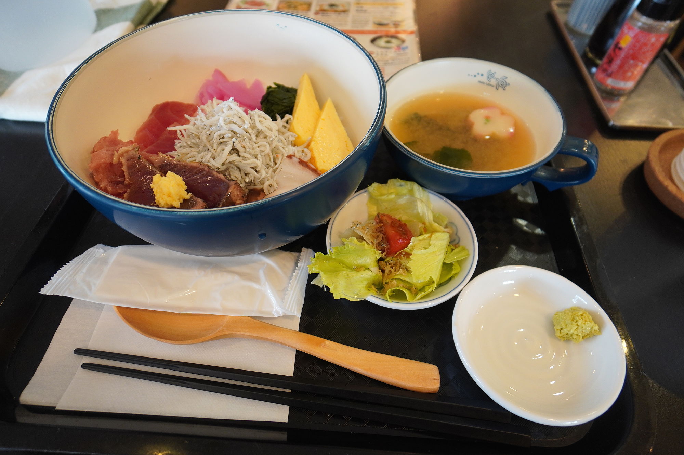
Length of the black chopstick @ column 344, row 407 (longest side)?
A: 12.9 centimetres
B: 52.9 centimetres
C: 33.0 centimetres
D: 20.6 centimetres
D
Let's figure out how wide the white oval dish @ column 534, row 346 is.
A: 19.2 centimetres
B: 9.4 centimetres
B
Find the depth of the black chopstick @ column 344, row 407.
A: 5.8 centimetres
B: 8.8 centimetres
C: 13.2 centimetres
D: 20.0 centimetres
D
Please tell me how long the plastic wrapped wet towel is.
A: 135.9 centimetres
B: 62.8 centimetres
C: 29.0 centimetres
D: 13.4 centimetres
D
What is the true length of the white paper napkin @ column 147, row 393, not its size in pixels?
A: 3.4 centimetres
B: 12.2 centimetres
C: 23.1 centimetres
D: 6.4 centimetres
B
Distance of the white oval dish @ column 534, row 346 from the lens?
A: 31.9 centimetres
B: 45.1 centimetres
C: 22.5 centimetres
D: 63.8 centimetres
C
